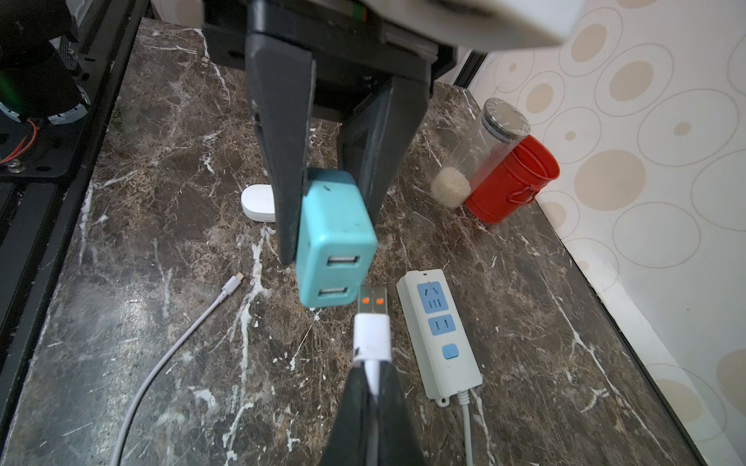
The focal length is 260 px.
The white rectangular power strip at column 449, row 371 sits 276 millimetres from the camera.
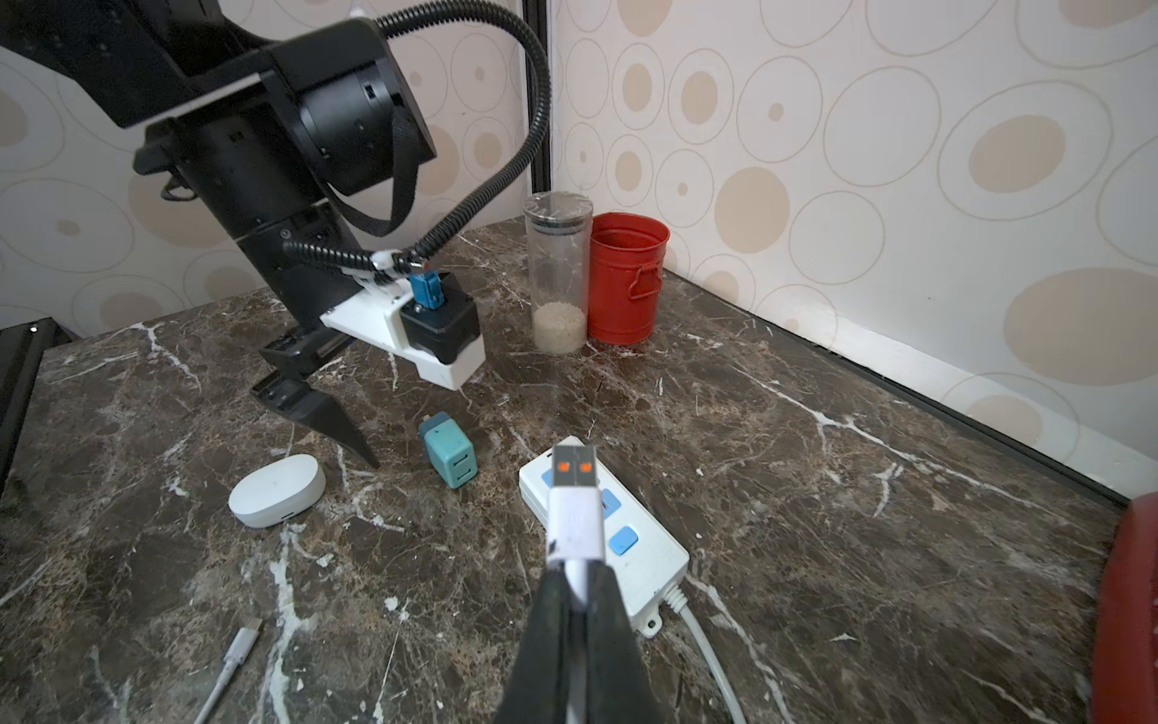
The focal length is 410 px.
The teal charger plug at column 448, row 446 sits 318 millimetres from the camera.
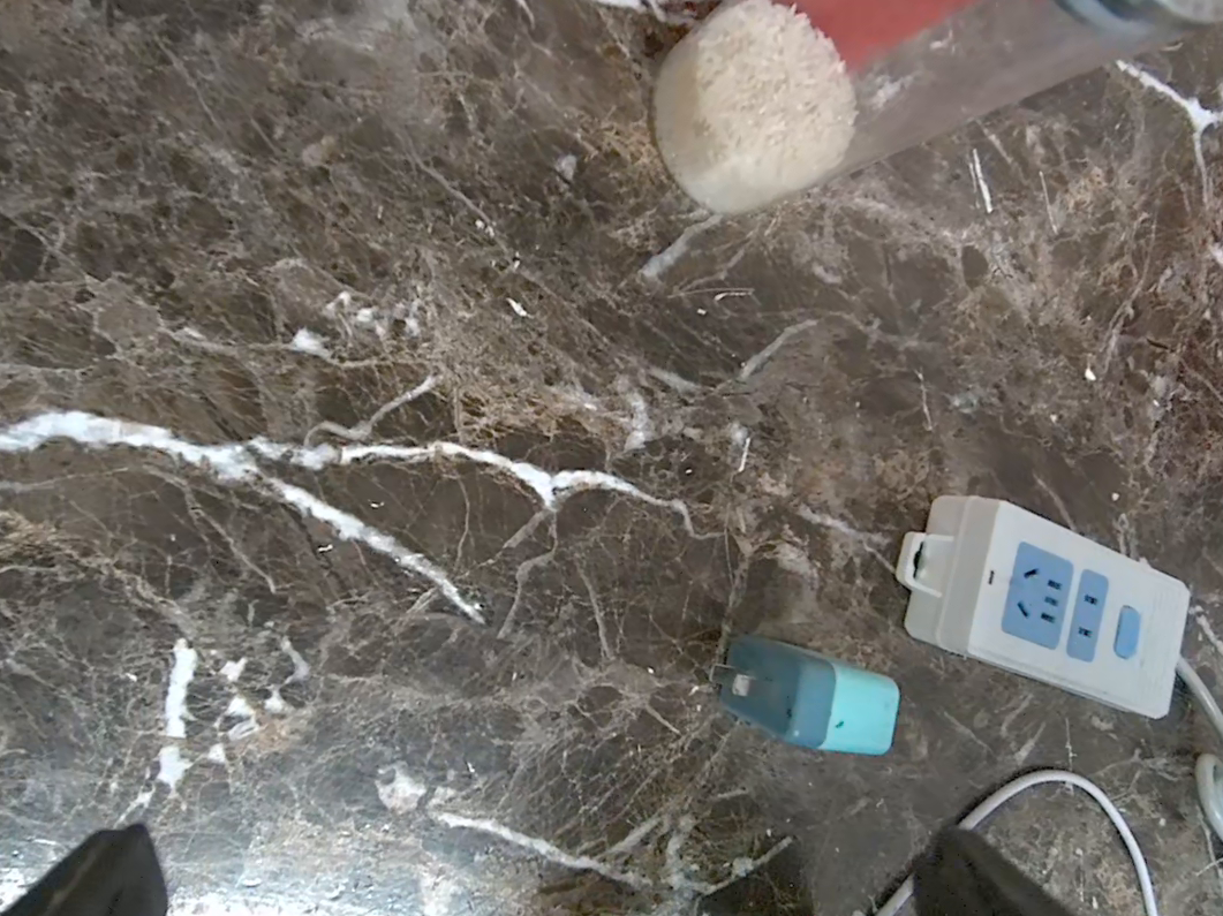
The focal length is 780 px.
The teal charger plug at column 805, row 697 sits 255 millimetres from the camera.
